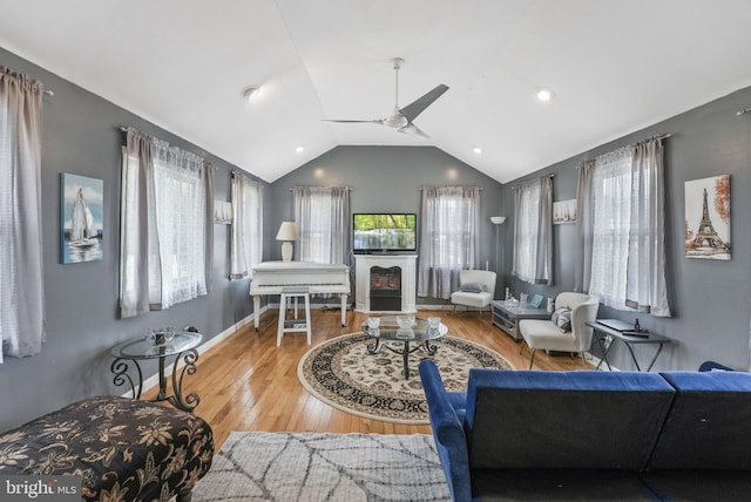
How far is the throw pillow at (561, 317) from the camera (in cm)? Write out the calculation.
Endpoints: (564, 306), (564, 332)
Physical size ≈ 29.9 cm
Size in pixels = 332 - 306 = 26 px
Focal length ≈ 320 px
Depth = focal length · physical size / size in pixels = 320 · 29.9 / 26 = 368.0 cm
